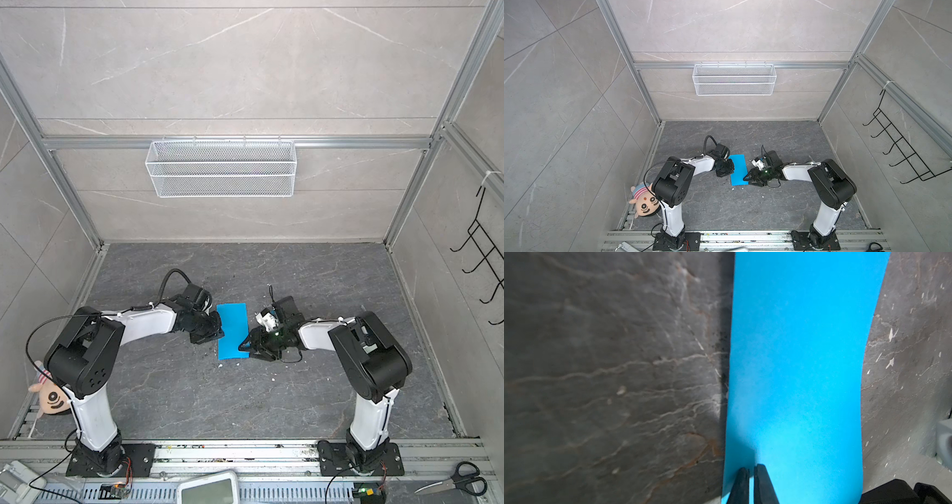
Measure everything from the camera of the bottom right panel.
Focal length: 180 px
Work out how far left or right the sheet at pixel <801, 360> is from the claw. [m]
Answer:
right by 0.026 metres
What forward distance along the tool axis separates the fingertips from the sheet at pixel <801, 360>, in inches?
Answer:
approx. 0.9 inches
